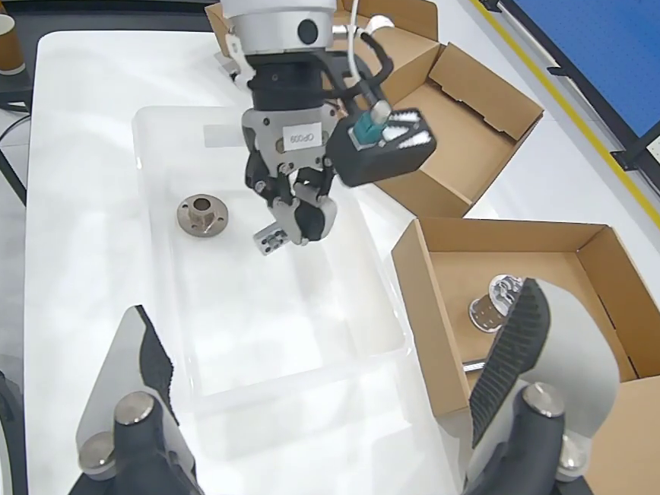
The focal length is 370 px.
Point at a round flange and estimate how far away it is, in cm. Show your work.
Position in the image: (203, 218)
Edges: (176, 215), (228, 215)
Apparent size = 228 - 176 = 52 px
Physical size ≈ 5.4 cm
Distance from the camera = focal length * physical size / apparent size = 370 * 5.4 / 52 = 38.4 cm
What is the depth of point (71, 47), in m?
0.48
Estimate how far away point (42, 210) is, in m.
0.35
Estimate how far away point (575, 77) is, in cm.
171.9
